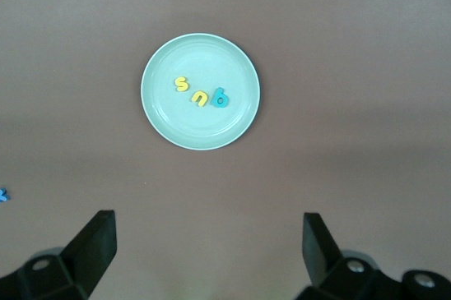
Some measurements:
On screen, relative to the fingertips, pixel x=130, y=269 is lower.
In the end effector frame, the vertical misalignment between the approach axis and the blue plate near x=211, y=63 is 3 inches up.
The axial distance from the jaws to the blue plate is 15 inches.
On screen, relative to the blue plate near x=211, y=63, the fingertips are lower.
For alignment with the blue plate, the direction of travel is left.
